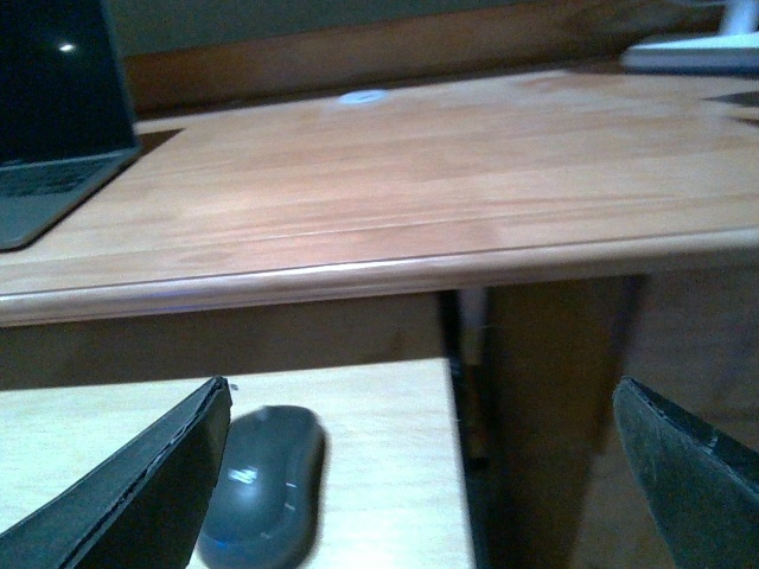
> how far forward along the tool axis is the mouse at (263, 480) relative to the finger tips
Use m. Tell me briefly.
0.07 meters along the approach axis.
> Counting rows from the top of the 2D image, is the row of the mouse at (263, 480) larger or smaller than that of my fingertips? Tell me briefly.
The row number is larger for the mouse at (263, 480).
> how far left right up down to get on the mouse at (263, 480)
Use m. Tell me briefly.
0.06 meters left and 0.12 meters down in the gripper frame.
